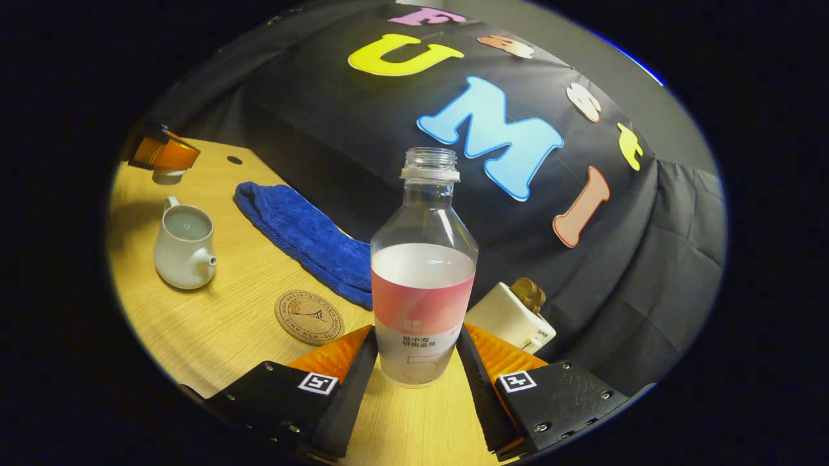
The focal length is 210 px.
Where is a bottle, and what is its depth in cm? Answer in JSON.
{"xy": [424, 248], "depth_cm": 8.9}
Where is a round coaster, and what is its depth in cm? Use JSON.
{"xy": [309, 318], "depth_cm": 20.2}
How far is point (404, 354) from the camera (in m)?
0.102
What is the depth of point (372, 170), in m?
0.466
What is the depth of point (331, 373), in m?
0.074
